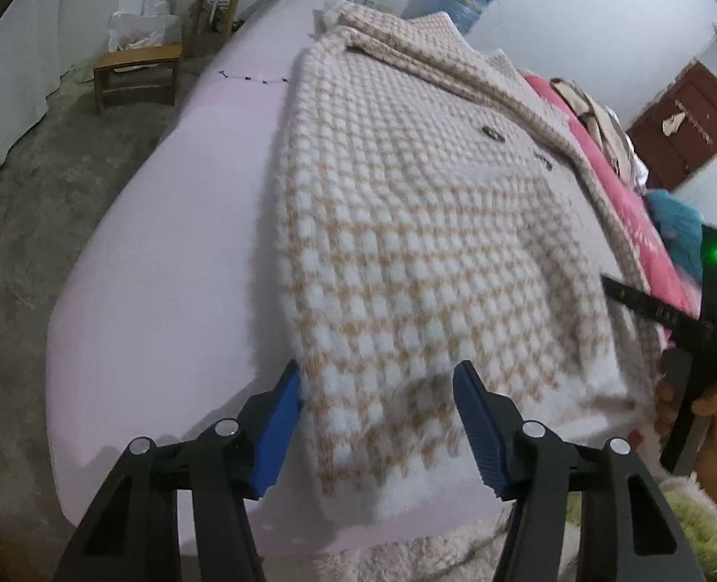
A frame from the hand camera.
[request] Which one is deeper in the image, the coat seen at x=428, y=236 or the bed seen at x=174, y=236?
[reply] The coat
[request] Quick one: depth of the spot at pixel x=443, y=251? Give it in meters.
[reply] 0.139 m
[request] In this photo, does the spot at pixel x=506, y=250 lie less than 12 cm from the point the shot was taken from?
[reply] No
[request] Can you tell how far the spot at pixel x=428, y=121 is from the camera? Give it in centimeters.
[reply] 20.5 cm
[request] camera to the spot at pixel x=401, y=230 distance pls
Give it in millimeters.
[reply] 132 mm
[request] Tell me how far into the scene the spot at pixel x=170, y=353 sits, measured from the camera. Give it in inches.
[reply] 3.7 in
